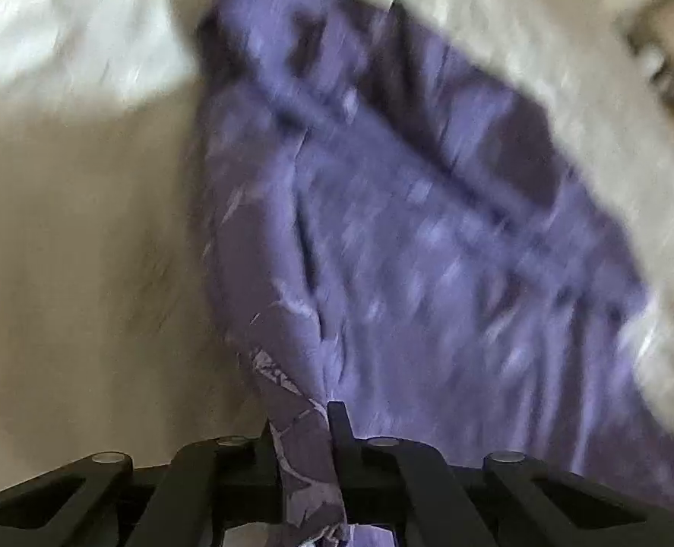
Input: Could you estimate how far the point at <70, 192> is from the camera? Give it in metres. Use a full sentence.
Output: The point at <70, 192> appears at a camera distance of 0.227 metres.
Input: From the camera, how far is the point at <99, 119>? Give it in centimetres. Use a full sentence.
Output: The estimated depth of the point at <99, 119> from the camera is 25.0 centimetres.
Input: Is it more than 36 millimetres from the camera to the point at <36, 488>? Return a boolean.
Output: True
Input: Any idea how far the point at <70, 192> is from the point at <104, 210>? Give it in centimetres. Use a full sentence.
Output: The straight-line distance between the point at <70, 192> and the point at <104, 210> is 1.8 centimetres.
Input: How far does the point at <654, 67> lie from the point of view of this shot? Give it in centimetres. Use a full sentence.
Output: The z-distance from the camera to the point at <654, 67> is 162.9 centimetres.
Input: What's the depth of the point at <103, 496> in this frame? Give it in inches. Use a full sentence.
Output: Along the camera's viewing axis, the point at <103, 496> is 3.0 inches out.
